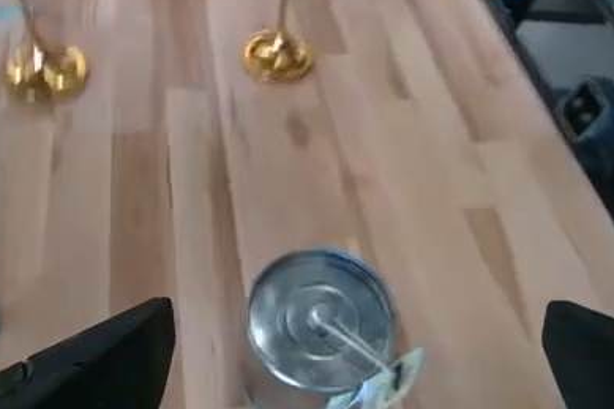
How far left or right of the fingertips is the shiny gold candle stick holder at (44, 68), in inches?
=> 9.5 inches to the left.
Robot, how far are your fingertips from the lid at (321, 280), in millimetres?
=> 155 millimetres.
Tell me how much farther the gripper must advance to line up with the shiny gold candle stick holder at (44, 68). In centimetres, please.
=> 35.7 centimetres.
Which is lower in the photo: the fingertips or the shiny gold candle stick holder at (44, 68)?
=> The fingertips.
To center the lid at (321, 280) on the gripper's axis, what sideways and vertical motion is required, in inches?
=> 0.3 inches to the left; 2.0 inches down.
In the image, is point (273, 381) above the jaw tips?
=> No.
